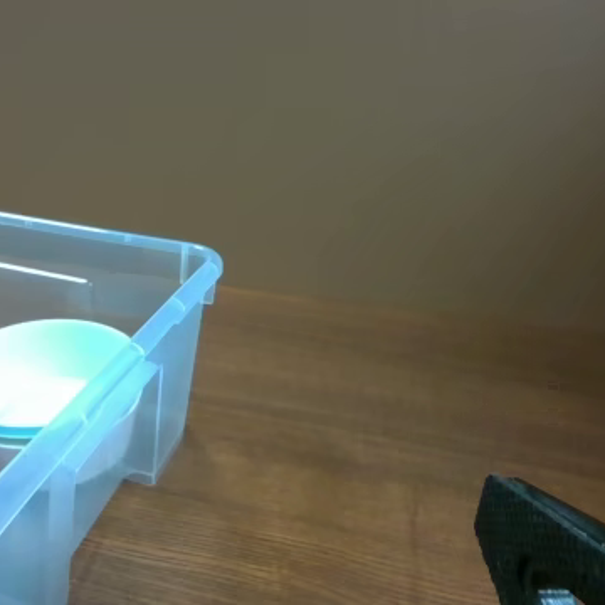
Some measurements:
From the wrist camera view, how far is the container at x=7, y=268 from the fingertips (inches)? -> Approx. 14.2 in.
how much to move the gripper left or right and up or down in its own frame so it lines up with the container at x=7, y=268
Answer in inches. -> 6.7 in to the left / 3.0 in down.
